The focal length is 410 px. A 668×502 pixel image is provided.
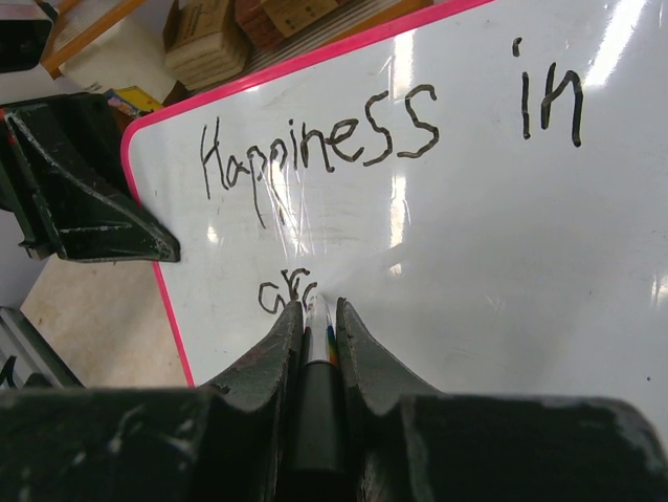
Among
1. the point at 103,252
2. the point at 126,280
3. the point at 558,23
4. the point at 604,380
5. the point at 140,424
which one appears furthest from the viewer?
the point at 126,280

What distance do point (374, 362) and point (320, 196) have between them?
0.131 metres

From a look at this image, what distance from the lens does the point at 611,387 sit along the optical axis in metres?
0.166

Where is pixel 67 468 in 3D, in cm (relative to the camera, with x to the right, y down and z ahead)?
(-2.1, 1.7, 3.2)

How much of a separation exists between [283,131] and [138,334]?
0.365 meters

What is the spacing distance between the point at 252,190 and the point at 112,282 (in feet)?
1.318

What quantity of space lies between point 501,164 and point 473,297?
5.9 cm

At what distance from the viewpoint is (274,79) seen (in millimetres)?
203

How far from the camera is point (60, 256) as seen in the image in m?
0.276

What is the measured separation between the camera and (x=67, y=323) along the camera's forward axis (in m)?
0.552

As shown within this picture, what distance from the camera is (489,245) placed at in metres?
0.175

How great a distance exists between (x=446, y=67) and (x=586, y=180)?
7.0 centimetres

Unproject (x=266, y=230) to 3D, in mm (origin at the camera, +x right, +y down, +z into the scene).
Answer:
(-38, -12, 231)

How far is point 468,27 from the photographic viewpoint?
0.516ft

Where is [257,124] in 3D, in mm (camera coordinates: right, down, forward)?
(-40, -66, 215)

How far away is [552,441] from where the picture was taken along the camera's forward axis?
1.33 inches

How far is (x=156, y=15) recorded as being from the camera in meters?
0.528

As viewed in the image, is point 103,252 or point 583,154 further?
point 103,252

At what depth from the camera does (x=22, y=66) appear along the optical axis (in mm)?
255

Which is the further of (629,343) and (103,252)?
(103,252)

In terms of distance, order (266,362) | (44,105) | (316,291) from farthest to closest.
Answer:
1. (44,105)
2. (316,291)
3. (266,362)

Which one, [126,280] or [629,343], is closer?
[629,343]

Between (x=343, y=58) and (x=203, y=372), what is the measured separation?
0.736 feet
